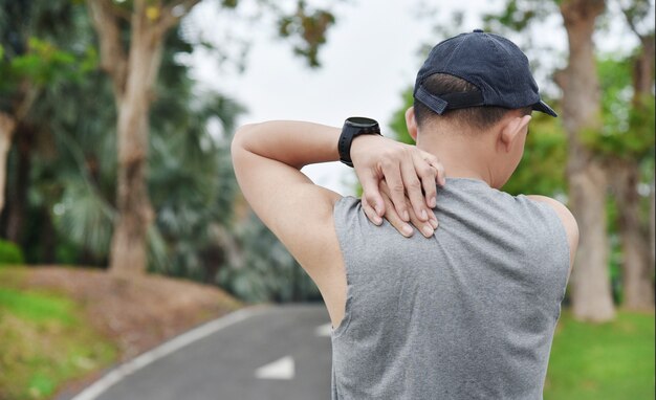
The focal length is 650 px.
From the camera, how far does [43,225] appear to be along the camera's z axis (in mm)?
20250

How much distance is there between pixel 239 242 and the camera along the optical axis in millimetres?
27766

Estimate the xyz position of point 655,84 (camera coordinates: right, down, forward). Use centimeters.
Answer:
(588, -208, 1175)

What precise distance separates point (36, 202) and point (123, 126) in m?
8.33

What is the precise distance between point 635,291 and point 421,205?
17255mm

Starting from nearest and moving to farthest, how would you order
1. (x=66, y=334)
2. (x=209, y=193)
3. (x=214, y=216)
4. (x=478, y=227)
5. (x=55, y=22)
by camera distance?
(x=478, y=227)
(x=66, y=334)
(x=55, y=22)
(x=209, y=193)
(x=214, y=216)

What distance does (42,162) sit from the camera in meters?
16.1

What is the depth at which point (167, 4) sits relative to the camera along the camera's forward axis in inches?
480

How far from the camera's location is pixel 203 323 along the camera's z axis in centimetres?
1204

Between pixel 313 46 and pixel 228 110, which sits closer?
pixel 313 46

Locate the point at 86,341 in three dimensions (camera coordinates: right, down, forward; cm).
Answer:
(-343, 201, 929)

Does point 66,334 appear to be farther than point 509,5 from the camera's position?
No

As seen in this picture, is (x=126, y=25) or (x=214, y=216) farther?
(x=214, y=216)

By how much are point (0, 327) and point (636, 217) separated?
46.2ft

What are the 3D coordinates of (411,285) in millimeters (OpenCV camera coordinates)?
(140, 143, 1097)

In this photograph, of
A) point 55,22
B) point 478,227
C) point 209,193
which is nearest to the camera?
point 478,227

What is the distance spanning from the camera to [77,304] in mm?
10391

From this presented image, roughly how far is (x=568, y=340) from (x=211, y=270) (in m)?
18.6

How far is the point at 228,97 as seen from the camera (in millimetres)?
15984

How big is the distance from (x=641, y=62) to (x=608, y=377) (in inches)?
289

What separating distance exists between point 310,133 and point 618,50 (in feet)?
78.7

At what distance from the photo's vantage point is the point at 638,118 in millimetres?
10078

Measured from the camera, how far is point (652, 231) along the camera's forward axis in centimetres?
577
